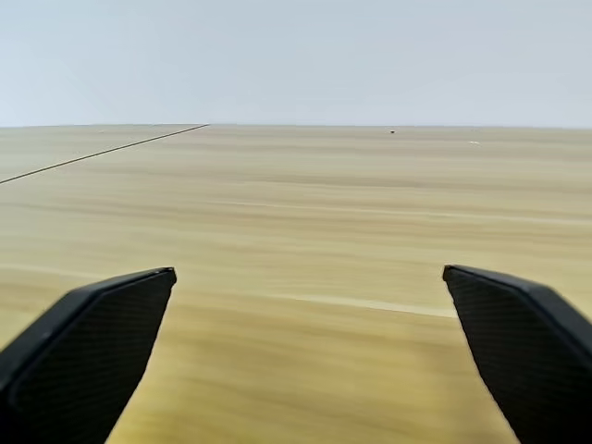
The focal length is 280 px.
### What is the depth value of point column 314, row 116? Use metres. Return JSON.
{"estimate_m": 0.550}

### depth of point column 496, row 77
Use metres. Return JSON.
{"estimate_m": 0.459}

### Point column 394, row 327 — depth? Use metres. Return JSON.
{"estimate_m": 0.132}

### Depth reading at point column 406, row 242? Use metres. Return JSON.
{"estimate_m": 0.196}

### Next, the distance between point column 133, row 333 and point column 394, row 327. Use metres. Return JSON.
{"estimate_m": 0.107}

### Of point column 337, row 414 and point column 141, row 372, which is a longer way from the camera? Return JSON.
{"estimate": "point column 337, row 414"}

